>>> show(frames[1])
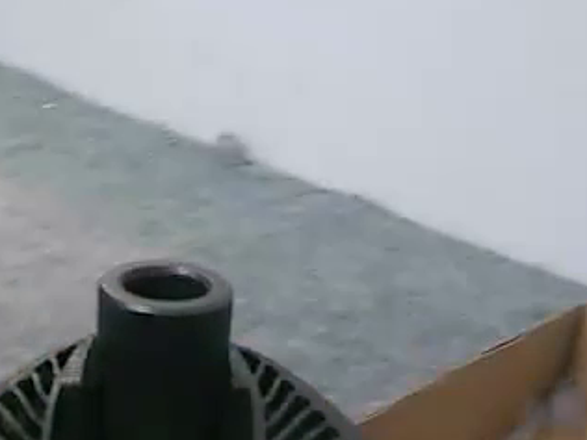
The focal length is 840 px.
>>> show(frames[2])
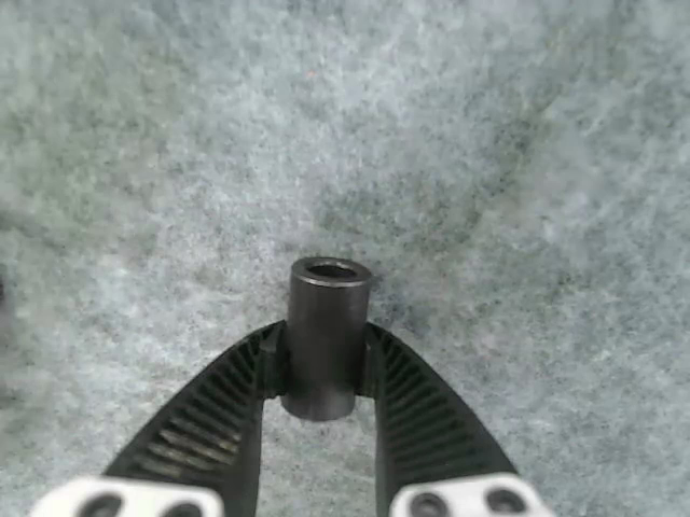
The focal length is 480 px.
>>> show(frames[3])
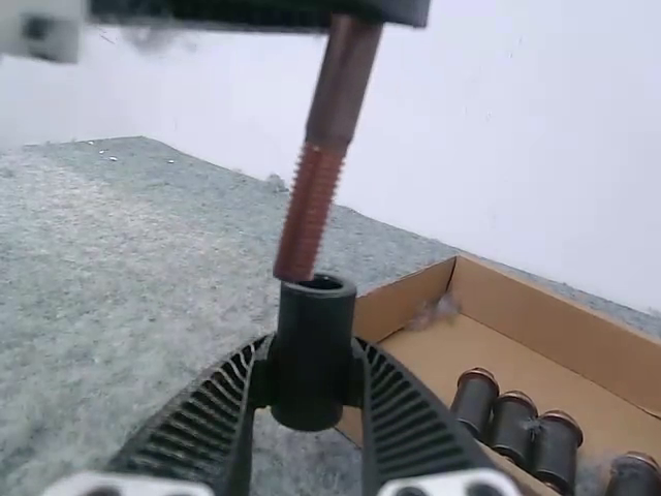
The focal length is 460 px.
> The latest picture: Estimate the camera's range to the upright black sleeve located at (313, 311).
107 mm.
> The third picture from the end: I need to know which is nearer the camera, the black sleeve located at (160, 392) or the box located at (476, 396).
The black sleeve.
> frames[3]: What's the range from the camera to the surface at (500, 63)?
398 mm.
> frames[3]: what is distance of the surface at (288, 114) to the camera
532 mm.
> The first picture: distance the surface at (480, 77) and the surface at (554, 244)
96 mm.
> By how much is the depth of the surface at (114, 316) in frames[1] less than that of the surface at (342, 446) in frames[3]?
103 mm.
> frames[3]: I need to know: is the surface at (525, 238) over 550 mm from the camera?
No.
